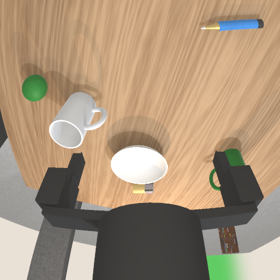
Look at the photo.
the marker at (235, 25) left or right of hand: Right.
the bowl at (139, 164) side-to-side offset from the jaws: Left by 29 mm.
lateral correction for the mug at (77, 116): Left.
jaw tip to the ball at (34, 87) distance: 304 mm.
lateral move to align with the battery at (143, 188): Left by 21 mm.
forward distance from the gripper tips along the gripper's axis to the marker at (235, 25): 220 mm.
the mug at (77, 116) depth along approach from the jaw tips: 177 mm.
